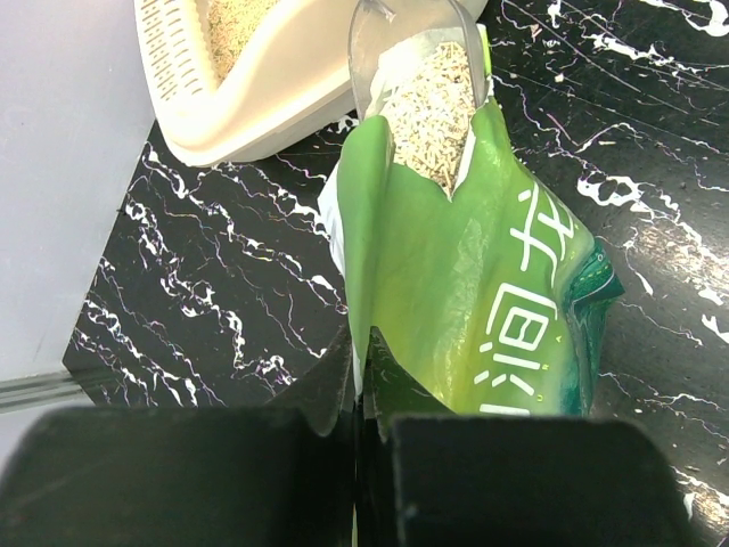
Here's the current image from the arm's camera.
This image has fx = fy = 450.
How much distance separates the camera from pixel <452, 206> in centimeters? 16 cm
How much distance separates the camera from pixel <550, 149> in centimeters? 35 cm
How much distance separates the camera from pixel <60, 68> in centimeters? 47 cm
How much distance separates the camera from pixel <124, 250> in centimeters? 60 cm
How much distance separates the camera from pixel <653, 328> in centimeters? 31 cm
